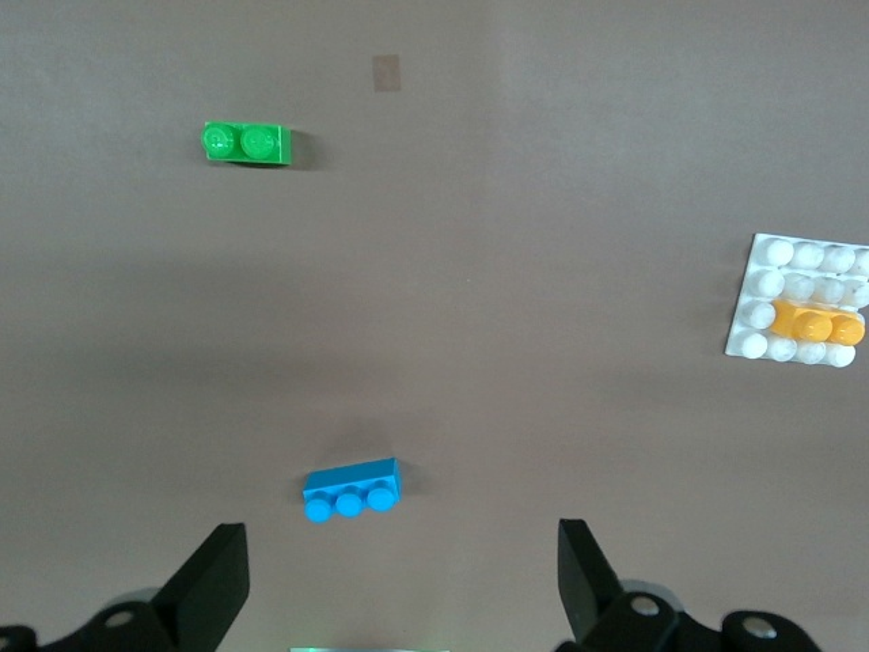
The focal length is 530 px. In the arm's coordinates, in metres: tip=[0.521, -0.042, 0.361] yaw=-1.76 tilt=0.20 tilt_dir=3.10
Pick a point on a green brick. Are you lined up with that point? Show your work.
Green brick: at (246, 141)
Where the gripper would land: (416, 290)
Offset right in the image ≈ -0.135 m
Offset up in the image ≈ 0.138 m
Image right, in the arm's axes = (cos(yaw), sin(yaw)) = (cos(-1.76), sin(-1.76)) = (-0.188, -0.982)
Image up, in the arm's axes = (-sin(yaw), cos(yaw)) = (0.982, -0.188)
Move = offset right × image right + offset up × image up = -0.135 × (-0.188, -0.982) + 0.138 × (0.982, -0.188) = (0.161, 0.107) m
New position = tip + move = (0.521, -0.042) + (0.161, 0.107) = (0.682, 0.065) m
Distance to move = √(0.161² + 0.107²) = 0.193 m
Lined up (within 0.02 m)? 0.193 ≥ 0.02, so no
